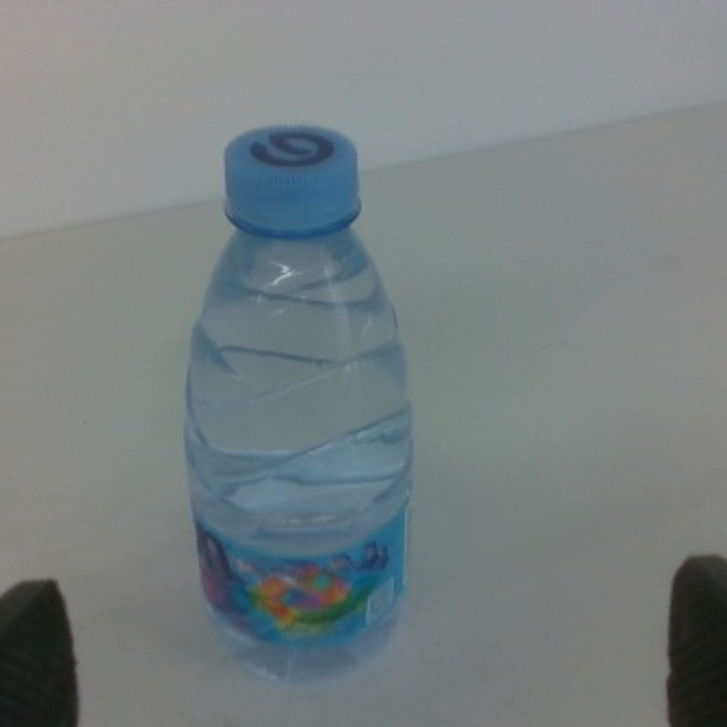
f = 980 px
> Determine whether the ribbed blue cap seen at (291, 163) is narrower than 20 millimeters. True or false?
False
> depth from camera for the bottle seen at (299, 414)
248 millimeters
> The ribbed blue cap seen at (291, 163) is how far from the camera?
227 millimeters
